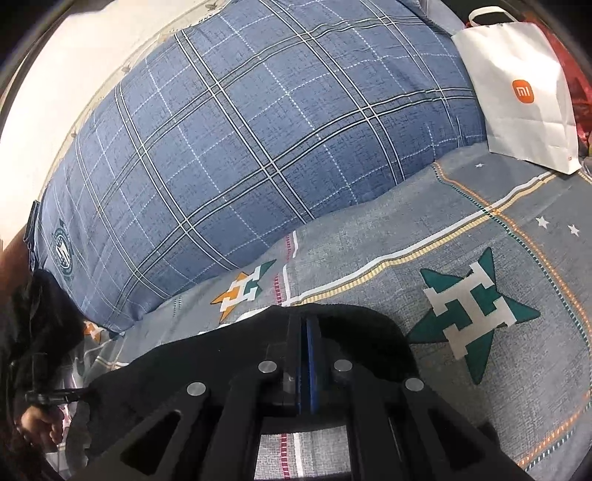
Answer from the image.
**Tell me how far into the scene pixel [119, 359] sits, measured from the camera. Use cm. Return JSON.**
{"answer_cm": 33.2}

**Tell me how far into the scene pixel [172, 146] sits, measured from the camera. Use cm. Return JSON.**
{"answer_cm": 27.2}

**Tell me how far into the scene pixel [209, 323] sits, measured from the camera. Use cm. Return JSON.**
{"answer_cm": 26.7}

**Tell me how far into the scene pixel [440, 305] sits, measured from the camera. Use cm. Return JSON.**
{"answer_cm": 14.0}

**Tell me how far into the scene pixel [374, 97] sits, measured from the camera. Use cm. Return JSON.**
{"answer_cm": 23.6}

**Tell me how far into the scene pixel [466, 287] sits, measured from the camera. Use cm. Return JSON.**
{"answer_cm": 13.6}

